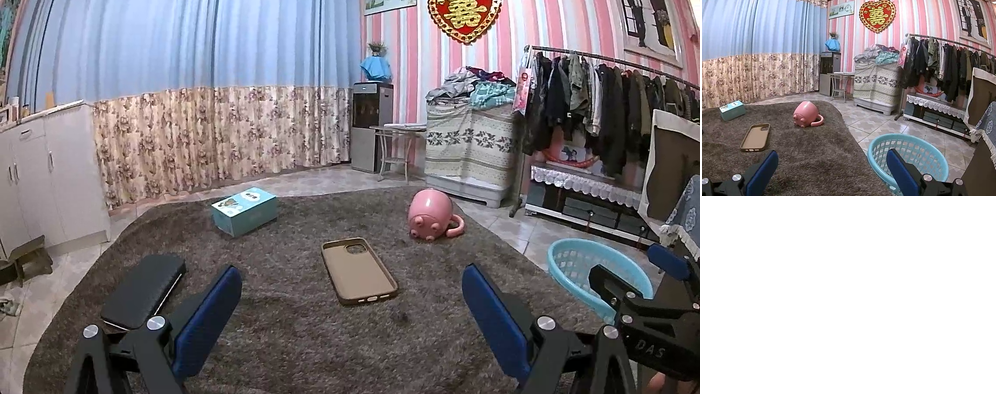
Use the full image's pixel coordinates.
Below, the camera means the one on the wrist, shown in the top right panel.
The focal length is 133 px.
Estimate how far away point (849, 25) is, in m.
2.540
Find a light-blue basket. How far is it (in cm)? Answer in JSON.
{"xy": [908, 159], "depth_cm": 39.9}
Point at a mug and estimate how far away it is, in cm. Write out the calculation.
Pixel: (806, 115)
Edge pixels: (807, 100), (809, 126)
Size in the image = √((809 - 807)² + (126 - 100)²) = 26 px
Real size ≈ 8.5 cm
Distance from the camera = focal length × real size / size in the image = 133 × 8.5 / 26 = 43.5 cm
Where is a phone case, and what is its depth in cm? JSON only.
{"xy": [756, 137], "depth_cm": 34.6}
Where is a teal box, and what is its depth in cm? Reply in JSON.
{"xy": [732, 110], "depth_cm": 43.6}
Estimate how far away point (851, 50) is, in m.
2.706
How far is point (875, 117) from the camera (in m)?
1.921
